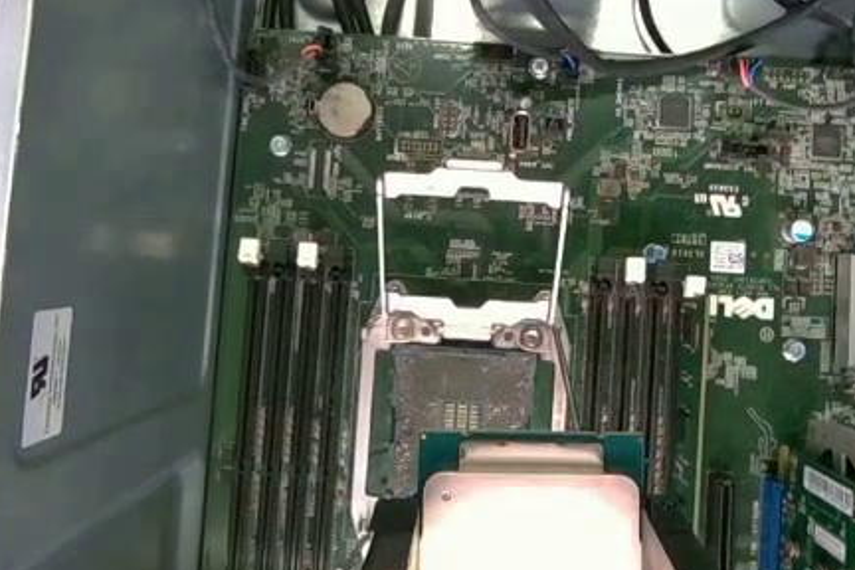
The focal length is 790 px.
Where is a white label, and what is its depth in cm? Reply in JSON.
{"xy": [50, 325], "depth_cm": 17.8}
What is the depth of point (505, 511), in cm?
14.8
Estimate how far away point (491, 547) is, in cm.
14.8
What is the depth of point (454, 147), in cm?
29.4
